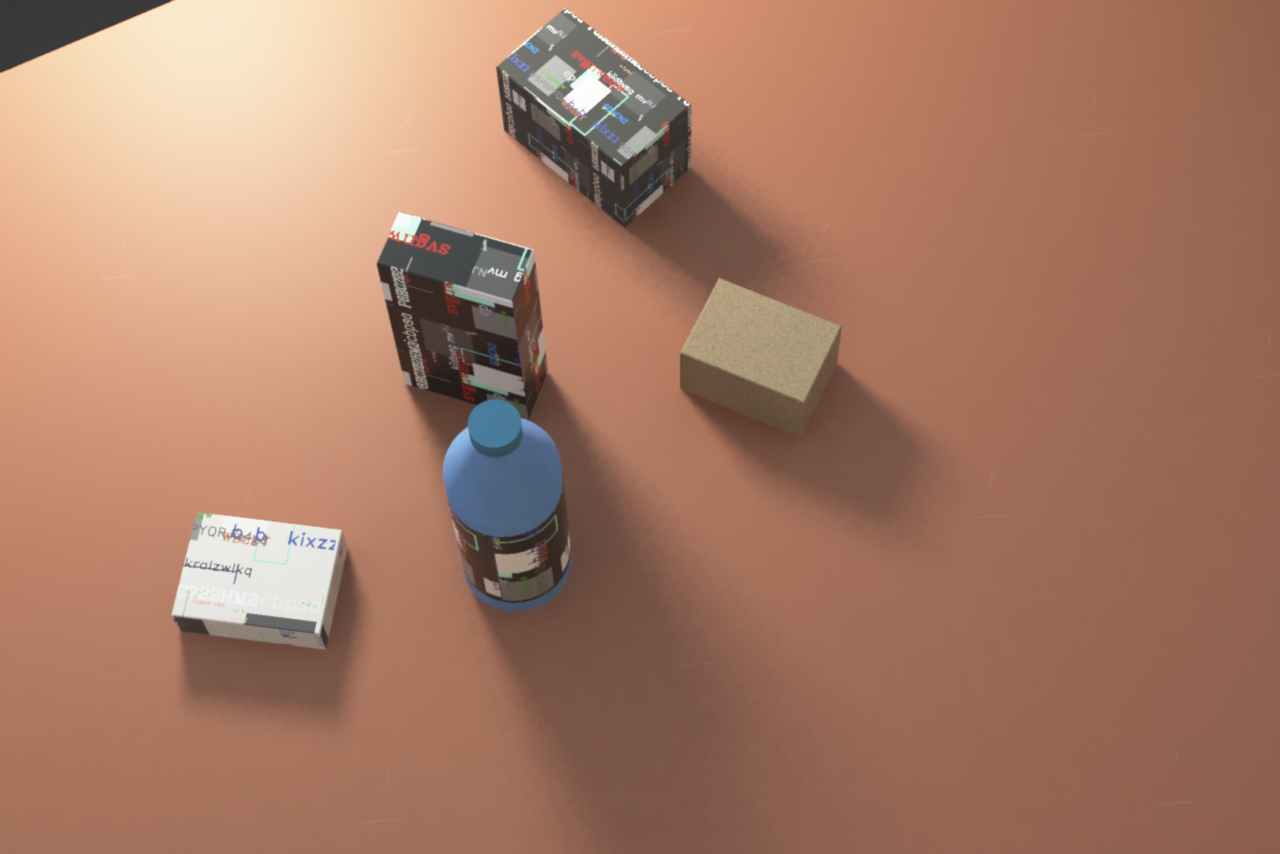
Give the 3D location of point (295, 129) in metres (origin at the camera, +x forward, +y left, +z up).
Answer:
(1.619, 0.241, 0.208)

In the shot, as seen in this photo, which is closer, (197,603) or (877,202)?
(197,603)

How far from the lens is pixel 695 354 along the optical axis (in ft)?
4.847

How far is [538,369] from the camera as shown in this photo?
1500mm

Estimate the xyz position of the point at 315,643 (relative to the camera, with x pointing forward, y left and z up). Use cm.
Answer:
(143.9, 20.1, -13.4)

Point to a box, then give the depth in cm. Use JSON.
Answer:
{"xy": [595, 116], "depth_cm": 152.7}

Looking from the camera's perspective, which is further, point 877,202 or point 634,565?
point 877,202

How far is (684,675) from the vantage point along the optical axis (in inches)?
56.51

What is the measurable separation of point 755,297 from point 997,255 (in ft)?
0.601

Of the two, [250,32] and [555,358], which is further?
[250,32]

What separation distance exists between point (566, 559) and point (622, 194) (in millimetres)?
259

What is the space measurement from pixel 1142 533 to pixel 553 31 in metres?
0.511

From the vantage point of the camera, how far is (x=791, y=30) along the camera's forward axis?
1649 mm

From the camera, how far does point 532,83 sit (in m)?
1.539

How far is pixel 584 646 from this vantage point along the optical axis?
1.445 m

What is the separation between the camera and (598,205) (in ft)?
5.197

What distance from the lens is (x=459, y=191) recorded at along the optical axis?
1.594 meters

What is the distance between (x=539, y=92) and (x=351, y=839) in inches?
19.77
